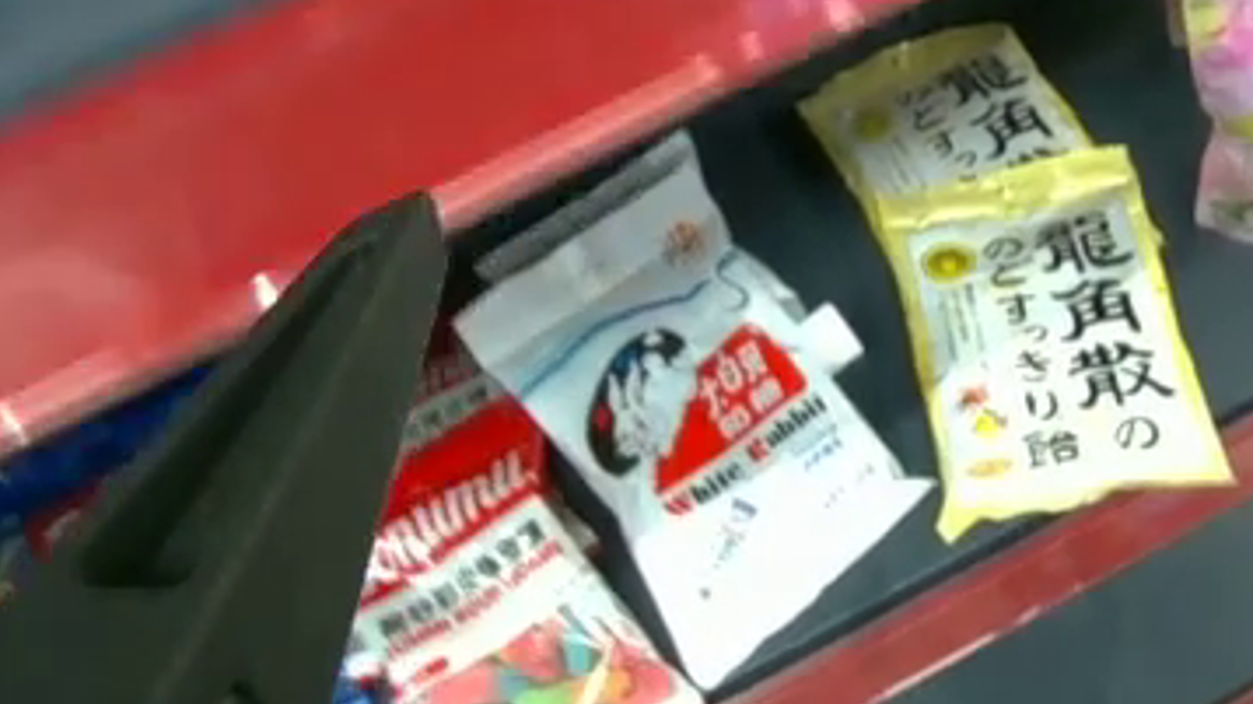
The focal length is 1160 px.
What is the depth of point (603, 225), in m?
0.584
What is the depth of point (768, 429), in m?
0.542
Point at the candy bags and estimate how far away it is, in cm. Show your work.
Location: (1069, 323)
Edge pixels: (920, 365), (1173, 313)
Size in the image = sqrt((1173 - 920)^2 + (365 - 313)^2) = 258 px
Actual size: about 12.3 cm
Depth = focal length * actual size / size in the image = 1160 * 12.3 / 258 = 55.3 cm
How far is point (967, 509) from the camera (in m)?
0.525
